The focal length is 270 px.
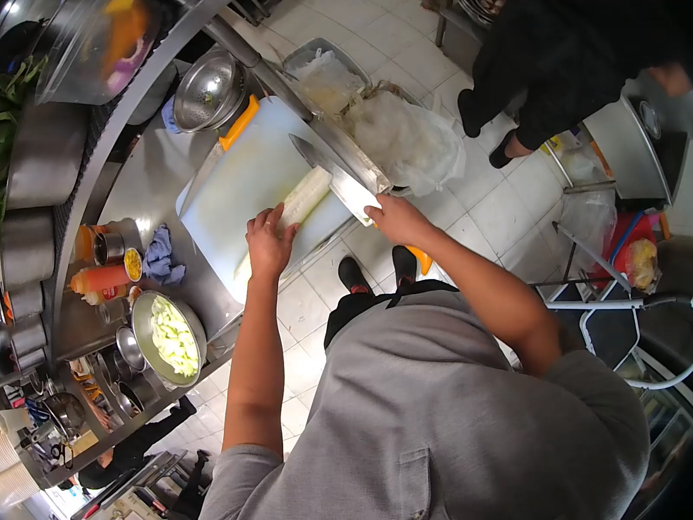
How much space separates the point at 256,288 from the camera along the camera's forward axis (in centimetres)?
44.2

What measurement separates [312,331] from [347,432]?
1.30 m

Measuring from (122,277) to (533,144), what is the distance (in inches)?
60.09

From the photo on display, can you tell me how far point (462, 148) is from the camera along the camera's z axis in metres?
0.76

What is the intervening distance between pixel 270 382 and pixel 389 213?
1.067ft

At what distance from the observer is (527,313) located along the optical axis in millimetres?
303

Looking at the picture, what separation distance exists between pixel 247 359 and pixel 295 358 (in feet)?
4.30

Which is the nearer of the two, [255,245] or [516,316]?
[516,316]

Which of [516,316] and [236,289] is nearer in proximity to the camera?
[516,316]

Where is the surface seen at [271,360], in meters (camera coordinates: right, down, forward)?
(-0.114, 0.156, 0.384)

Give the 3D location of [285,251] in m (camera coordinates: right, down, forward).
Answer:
(-0.110, -0.015, 0.476)

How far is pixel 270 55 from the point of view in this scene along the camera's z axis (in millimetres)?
514

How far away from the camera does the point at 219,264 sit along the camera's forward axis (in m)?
0.58

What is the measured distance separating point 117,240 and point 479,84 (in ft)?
4.50

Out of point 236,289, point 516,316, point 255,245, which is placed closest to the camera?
point 516,316

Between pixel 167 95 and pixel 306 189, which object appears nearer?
pixel 306 189

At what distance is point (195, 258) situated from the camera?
25.06 inches

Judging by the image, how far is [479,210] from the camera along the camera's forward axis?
121.7 centimetres

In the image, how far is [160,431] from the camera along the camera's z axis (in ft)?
4.59

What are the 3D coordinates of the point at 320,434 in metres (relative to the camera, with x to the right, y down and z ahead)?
(-0.024, 0.187, 0.243)

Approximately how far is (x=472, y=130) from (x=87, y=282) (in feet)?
5.49

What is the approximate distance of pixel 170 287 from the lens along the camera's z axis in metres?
0.66

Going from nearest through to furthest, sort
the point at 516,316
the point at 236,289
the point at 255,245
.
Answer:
the point at 516,316
the point at 255,245
the point at 236,289
